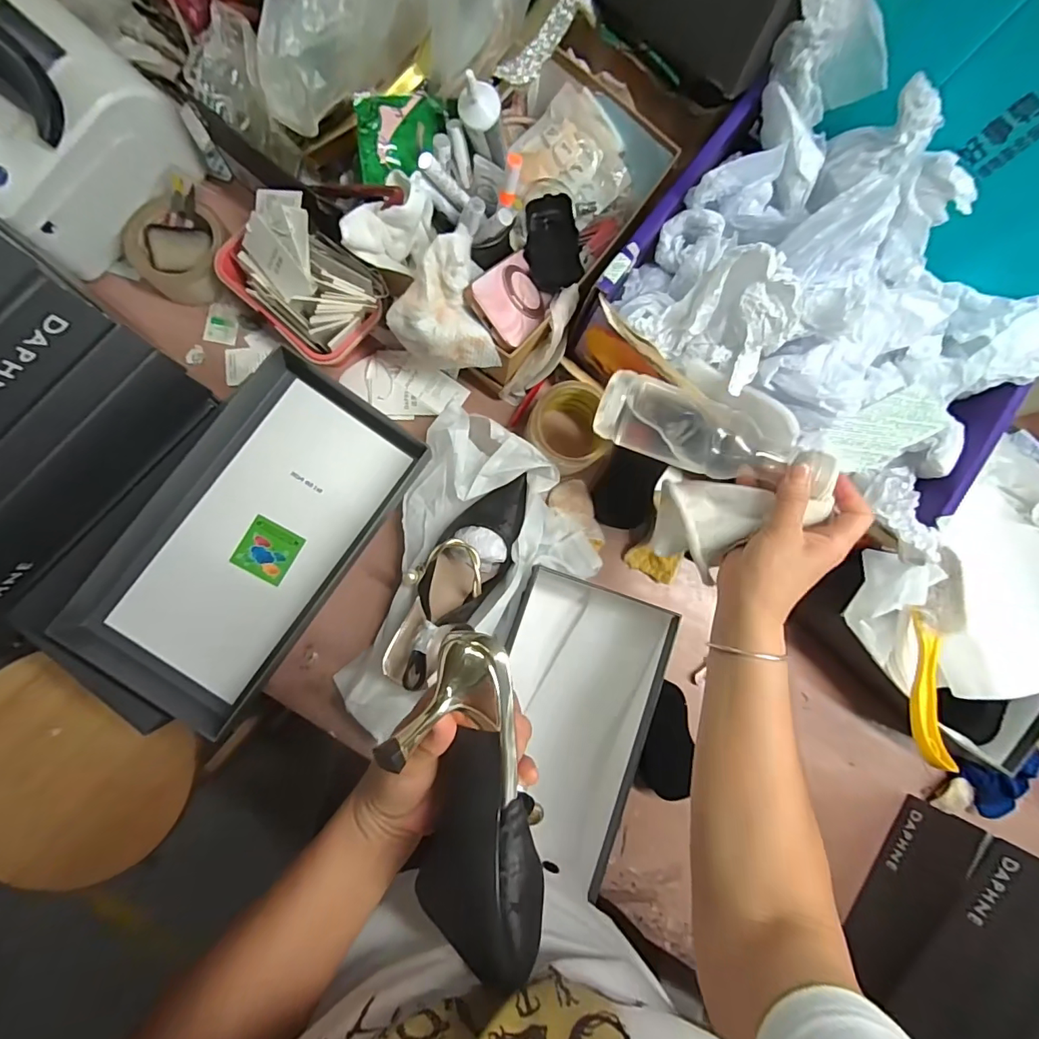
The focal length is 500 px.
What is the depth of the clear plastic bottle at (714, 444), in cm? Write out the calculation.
Edge pixels: (594, 418), (837, 468)
Real span ~ 20.8 cm
Span in the image = sqrt((837 - 594)**2 + (468 - 418)**2) = 248 px
Depth = focal length * real span / span in the image = 500 * 20.8 / 248 = 41.9 cm
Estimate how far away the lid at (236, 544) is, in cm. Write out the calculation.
Edge pixels: (354, 394), (130, 690)
Real span ~ 33.7 cm
Span in the image = sqrt((354 - 130)**2 + (690 - 394)**2) = 371 px
Depth = focal length * real span / span in the image = 500 * 33.7 / 371 = 45.4 cm
